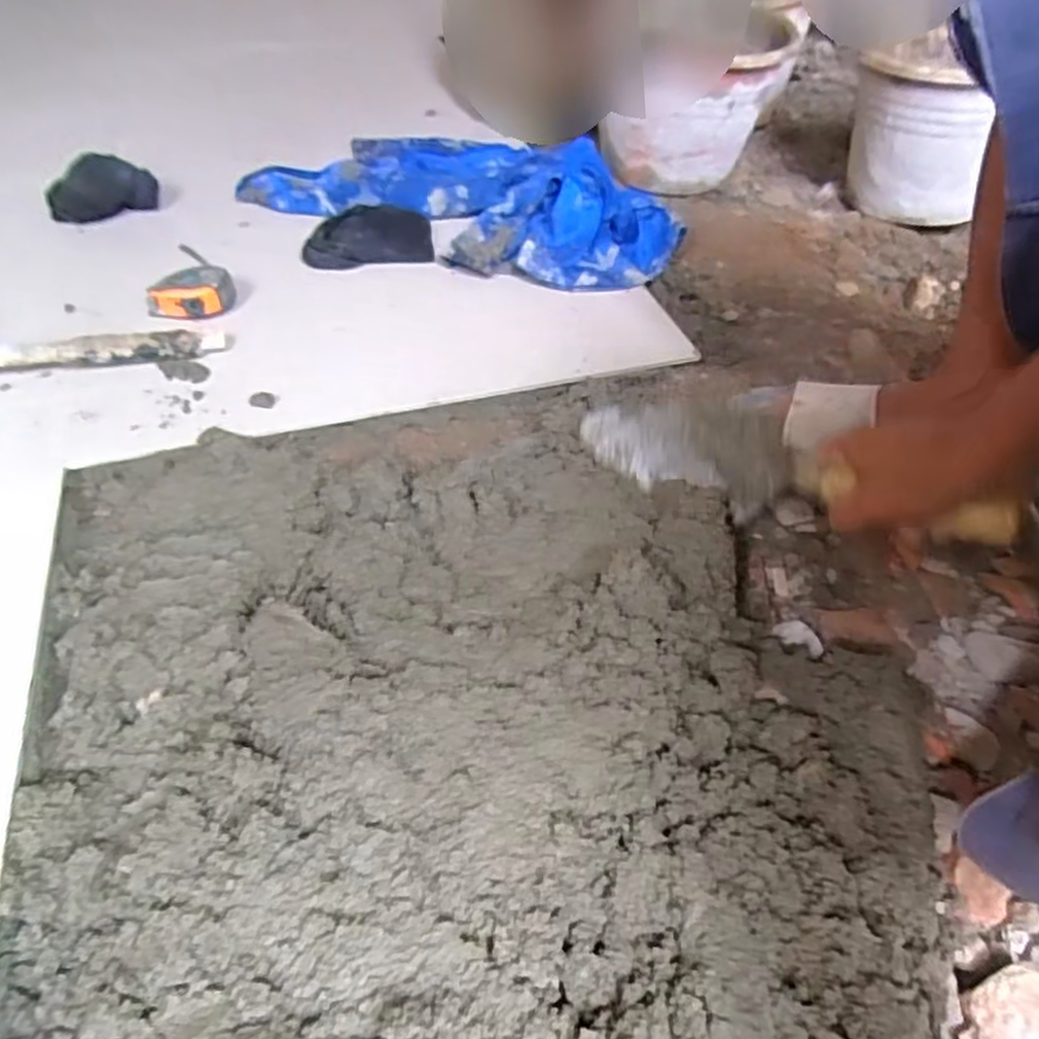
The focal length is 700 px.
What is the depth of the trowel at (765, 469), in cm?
52.2
